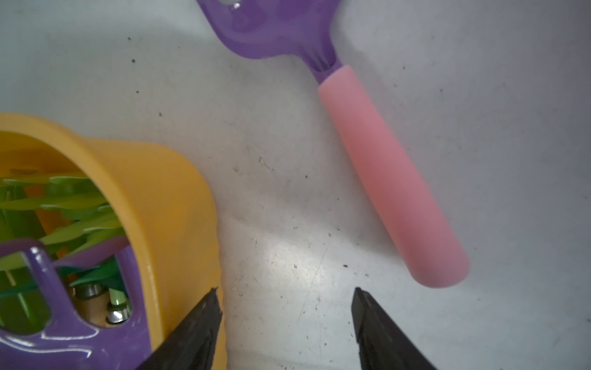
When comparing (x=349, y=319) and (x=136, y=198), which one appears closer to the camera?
(x=136, y=198)

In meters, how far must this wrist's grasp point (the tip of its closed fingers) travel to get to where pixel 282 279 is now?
0.037

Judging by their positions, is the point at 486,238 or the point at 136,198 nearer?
the point at 136,198

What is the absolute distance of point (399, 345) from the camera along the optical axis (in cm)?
6.4

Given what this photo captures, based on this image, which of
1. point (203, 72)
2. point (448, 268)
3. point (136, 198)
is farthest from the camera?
point (203, 72)

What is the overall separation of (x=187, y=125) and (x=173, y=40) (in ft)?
0.142

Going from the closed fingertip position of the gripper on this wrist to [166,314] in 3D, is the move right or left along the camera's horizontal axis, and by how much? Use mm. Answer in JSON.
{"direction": "left", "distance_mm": 44}

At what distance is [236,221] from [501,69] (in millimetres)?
150

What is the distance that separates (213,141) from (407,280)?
0.134 m

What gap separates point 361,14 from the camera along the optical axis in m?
0.097

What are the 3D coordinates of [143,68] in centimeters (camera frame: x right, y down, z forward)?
(-8.5, -6.4, 12.1)

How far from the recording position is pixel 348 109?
89 mm

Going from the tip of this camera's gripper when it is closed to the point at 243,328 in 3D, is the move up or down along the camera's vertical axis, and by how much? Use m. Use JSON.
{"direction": "down", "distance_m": 0.042}

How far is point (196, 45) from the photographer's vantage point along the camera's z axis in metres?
0.114

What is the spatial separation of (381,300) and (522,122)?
0.353 ft

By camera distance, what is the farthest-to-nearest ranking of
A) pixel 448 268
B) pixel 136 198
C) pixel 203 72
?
1. pixel 203 72
2. pixel 448 268
3. pixel 136 198

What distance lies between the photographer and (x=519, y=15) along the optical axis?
0.088 meters

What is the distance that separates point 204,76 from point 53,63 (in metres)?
0.105

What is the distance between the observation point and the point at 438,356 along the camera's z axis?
12.2cm

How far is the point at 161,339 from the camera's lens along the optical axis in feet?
0.234

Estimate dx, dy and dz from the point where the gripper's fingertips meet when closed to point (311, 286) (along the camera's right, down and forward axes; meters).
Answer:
(0.014, 0.008, 0.033)

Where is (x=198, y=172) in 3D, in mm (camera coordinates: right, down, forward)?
(-55, -7, 125)

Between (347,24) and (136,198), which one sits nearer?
(136,198)

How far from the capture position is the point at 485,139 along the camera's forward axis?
0.098 m

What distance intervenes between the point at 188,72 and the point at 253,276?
0.396 ft

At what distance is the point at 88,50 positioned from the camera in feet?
0.411

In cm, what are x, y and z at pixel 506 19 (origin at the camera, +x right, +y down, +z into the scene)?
(9.4, -6.6, 8.9)
